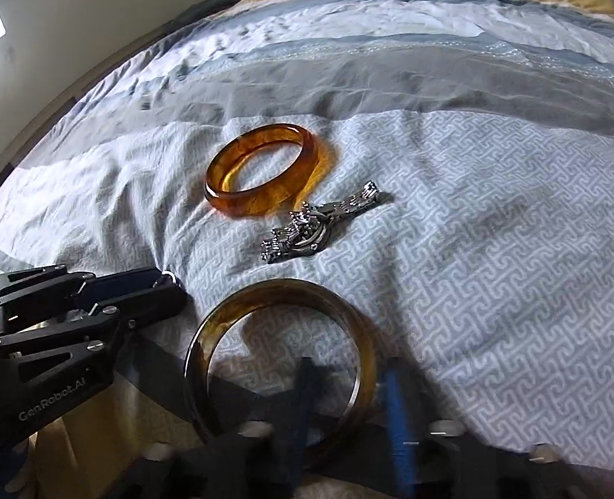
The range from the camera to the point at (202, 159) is 0.225 meters.
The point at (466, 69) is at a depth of 0.222 meters.
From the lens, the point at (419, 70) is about 0.235 meters away.
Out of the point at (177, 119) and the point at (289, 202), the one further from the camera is the point at (177, 119).
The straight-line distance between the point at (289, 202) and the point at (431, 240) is 0.079 meters.
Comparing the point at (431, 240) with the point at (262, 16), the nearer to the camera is the point at (431, 240).
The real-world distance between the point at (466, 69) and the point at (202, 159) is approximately 0.226 meters.
